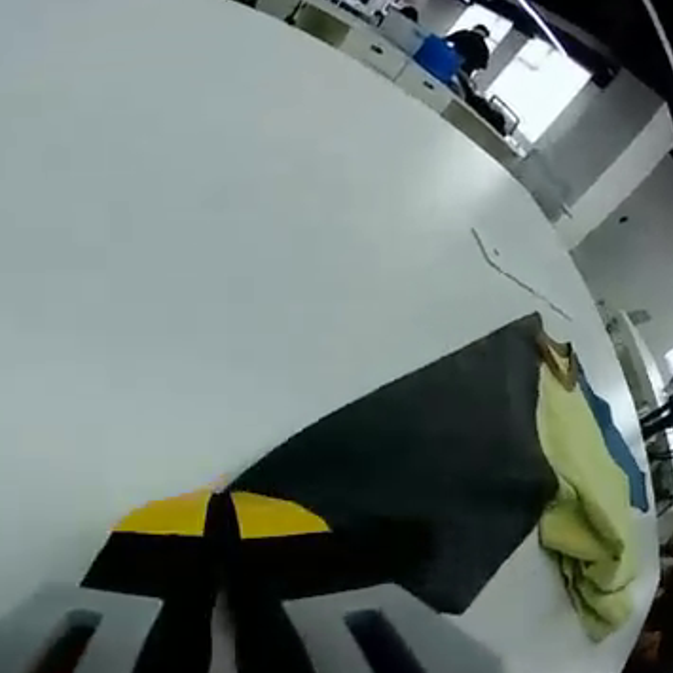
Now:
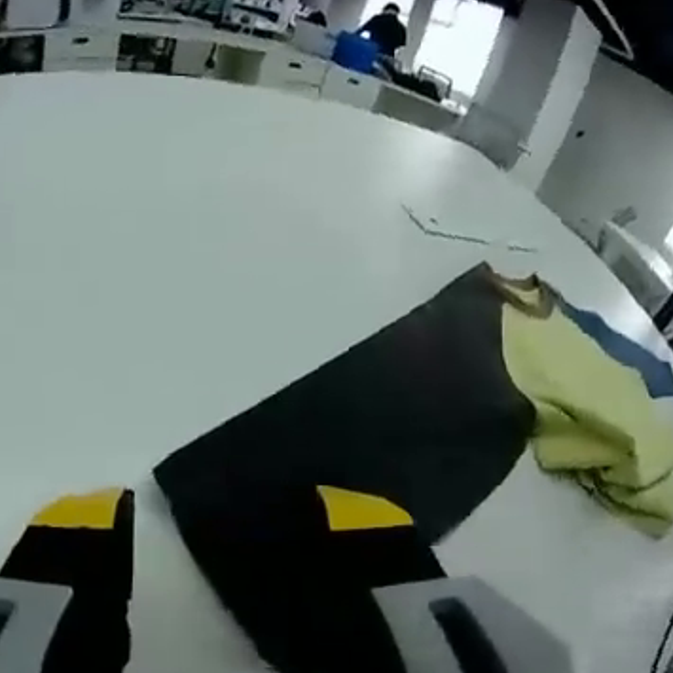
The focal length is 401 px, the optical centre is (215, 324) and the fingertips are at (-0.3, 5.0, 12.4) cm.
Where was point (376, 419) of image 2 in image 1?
[432, 457]
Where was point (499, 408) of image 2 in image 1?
[531, 475]
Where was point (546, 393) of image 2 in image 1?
[566, 469]
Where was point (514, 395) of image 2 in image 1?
[542, 462]
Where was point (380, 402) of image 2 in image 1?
[437, 438]
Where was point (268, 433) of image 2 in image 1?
[331, 451]
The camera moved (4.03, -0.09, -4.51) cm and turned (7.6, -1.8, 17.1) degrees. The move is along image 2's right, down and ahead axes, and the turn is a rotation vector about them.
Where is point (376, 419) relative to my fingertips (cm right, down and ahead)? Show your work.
In image 1: (432, 457)
Lens distortion: too large to triangulate
Depth ≈ 20.2 cm
Right of the camera ≈ 8.8 cm
Down from the camera ≈ 5.2 cm
Offset = (right, down, depth) - fingertips = (8.8, 5.2, 20.2) - (-0.3, 5.0, 12.4) = (9.1, 0.2, 7.8) cm
Between the fingers? no
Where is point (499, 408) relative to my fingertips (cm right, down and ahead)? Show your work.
In image 1: (531, 475)
Lens distortion: too large to triangulate
Depth ≈ 21.8 cm
Right of the camera ≈ 19.3 cm
Down from the camera ≈ 5.8 cm
Offset = (right, down, depth) - fingertips = (19.3, 5.8, 21.8) - (-0.3, 5.0, 12.4) = (19.6, 0.8, 9.4) cm
Between the fingers? no
